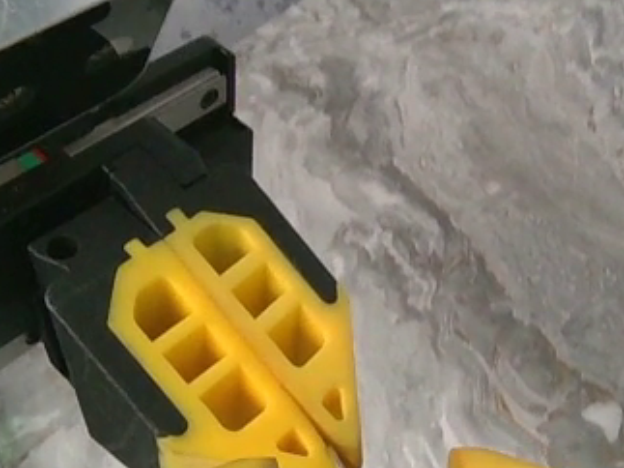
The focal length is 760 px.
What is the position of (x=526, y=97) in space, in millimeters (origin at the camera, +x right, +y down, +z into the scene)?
(159, -101, 546)

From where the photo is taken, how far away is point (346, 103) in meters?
0.62

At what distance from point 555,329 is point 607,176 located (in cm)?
11.8

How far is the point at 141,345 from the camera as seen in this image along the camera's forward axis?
14.7 cm

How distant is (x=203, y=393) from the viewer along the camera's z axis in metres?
0.15

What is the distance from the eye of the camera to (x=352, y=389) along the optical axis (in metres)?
0.16

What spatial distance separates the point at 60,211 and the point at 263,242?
43 millimetres

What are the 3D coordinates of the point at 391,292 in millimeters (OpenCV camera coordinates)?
(51, 37, 478)

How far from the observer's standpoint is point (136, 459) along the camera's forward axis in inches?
6.38

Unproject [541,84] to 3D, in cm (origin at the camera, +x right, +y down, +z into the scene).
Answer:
(17.1, -11.2, 54.8)

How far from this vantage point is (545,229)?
1.518 ft

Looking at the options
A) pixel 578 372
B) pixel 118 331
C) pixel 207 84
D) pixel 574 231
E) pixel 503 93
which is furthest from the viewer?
pixel 503 93

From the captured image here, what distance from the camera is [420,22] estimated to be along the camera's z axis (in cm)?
66.2

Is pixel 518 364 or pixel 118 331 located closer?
pixel 118 331

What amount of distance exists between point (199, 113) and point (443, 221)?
0.33m

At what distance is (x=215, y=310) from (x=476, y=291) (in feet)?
1.06

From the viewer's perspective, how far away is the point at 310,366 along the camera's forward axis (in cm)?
15.7

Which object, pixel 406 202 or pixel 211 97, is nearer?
pixel 211 97

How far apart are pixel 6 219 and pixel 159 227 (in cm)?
2.9

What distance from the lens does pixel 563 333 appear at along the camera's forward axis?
0.41 meters

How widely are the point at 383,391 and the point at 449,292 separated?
0.242 feet

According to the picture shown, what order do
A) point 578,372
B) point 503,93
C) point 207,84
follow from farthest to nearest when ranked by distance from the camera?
point 503,93, point 578,372, point 207,84

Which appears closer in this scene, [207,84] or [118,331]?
[118,331]
